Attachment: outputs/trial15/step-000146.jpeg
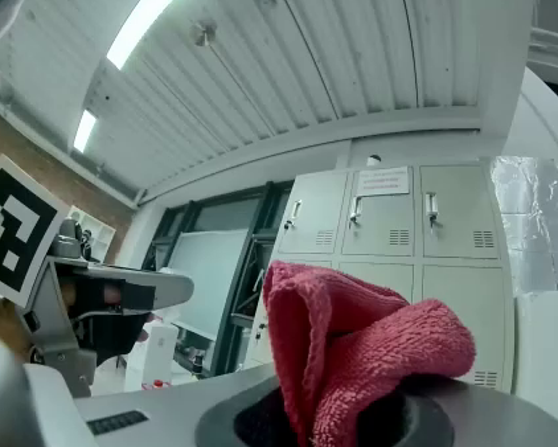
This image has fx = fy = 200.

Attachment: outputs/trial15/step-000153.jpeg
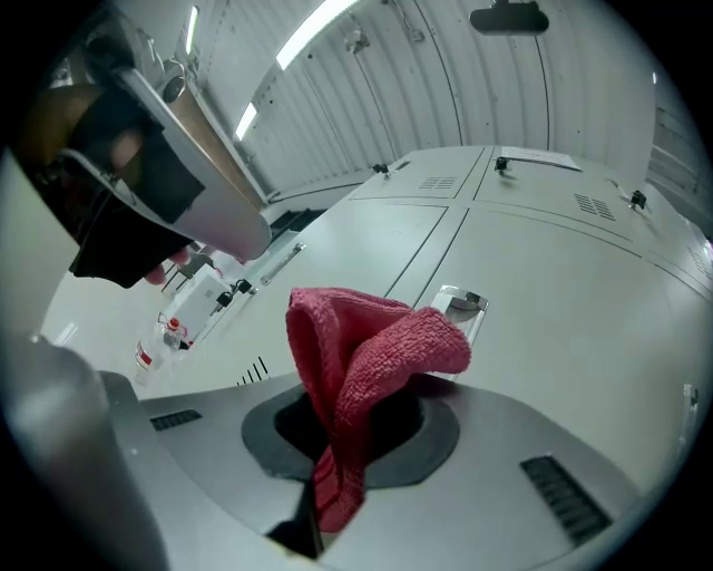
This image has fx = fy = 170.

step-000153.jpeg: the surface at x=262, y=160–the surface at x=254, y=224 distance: 4.69 meters
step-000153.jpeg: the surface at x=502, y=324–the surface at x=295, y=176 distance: 3.91 meters
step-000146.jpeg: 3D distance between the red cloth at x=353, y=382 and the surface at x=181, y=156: 3.59 meters
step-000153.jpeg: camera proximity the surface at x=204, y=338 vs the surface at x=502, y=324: the surface at x=502, y=324
